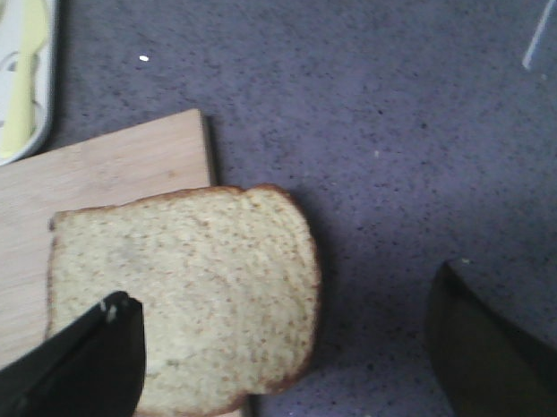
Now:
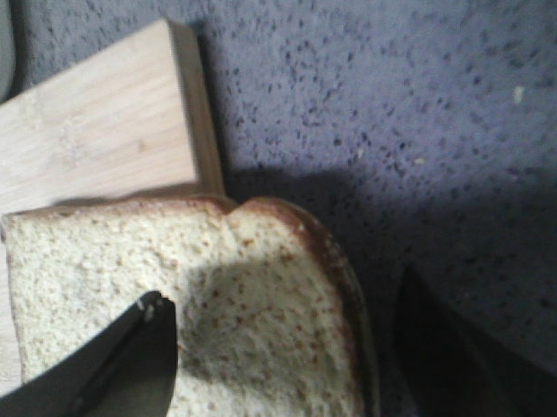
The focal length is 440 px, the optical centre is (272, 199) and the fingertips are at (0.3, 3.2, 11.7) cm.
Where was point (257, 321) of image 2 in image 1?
[261, 245]
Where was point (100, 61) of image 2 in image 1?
[144, 127]
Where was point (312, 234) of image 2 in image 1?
[292, 199]
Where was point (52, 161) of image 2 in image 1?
[87, 188]
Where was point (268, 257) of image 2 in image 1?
[268, 211]
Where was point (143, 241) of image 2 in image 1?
[185, 212]
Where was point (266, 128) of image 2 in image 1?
[248, 171]
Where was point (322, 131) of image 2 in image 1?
[283, 171]
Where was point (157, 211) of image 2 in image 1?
[198, 194]
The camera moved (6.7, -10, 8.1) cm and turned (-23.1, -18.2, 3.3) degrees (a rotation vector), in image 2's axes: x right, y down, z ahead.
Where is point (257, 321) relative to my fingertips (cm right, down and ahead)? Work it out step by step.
Match in image 1: (261, 245)
Lens distortion: small
Without the rotation = (261, 245) rotated by (23.1, 18.2, -3.3) degrees = (407, 56)
Shift in y = 56 - 321 = -265 px
Pixels from centre = 56 - 199 = -143 px
Depth = (focal length · move down - pixels from centre · move ahead) / shift = (440 · (-10) - (-143) · 8.1) / (-265) = (-4400 - (-1158.3)) / (-265) = -3241.7 / (-265) = 12.2 cm
Right of the camera = (x - centre x) · depth / focal length = (257 - 272) · 12.2 / 440 = -0.4 cm
Down from the camera = (y - centre y) · depth / focal length = (321 - 199) · 12.2 / 440 = 3.4 cm
Offset = (right, down, depth) - fingertips = (-0.4, 3.4, 12.2) - (0.3, 3.2, 11.7) = (-0.7, 0.2, 0.5) cm
Would closing now pinch that exact spot? yes
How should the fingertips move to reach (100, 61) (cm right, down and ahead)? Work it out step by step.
Match in image 1: (144, 127)
Lens distortion: small
Without the rotation = (144, 127) rotated by (23.1, 18.2, -3.3) degrees = (271, -68)
Shift in x = 271 - 100 = 171 px
Pixels from centre = 271 - 272 = -1 px
Depth = (focal length · move right - pixels from centre · move ahead) / shift = (440 · 6.7 - (-1) · 8.1) / 171 = (2948 - (-8.1)) / 171 = 2956.1 / 171 = 17.3 cm
Right of the camera = (x - centre x) · depth / focal length = (100 - 272) · 17.3 / 440 = -6.8 cm
Down from the camera = (y - centre y) · depth / focal length = (61 - 199) · 17.3 / 440 = -5.4 cm
Offset = (right, down, depth) - fingertips = (-6.8, -5.4, 17.3) - (0.3, 3.2, 11.7) = (-7.1, -8.6, 5.6) cm
Would closing now pinch that exact spot? no
